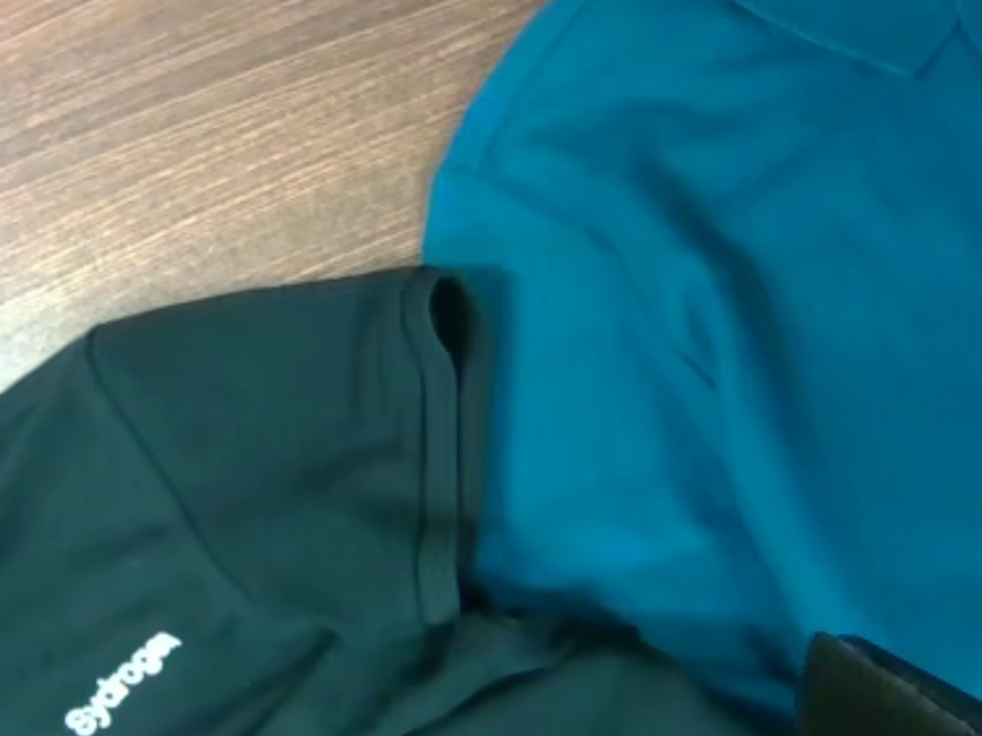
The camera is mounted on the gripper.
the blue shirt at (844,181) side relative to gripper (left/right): Right.
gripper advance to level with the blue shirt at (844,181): 25 cm.
